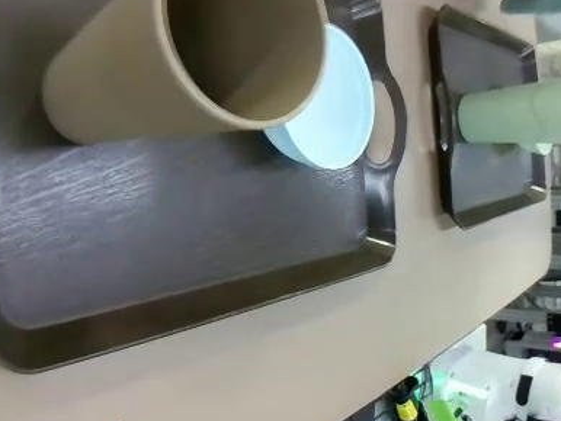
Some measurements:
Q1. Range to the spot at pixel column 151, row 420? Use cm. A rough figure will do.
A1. Depth: 35 cm.

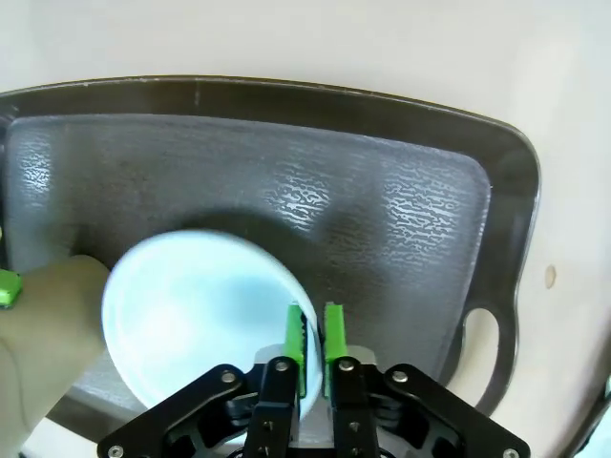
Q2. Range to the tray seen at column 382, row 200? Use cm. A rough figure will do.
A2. Depth: 18 cm.

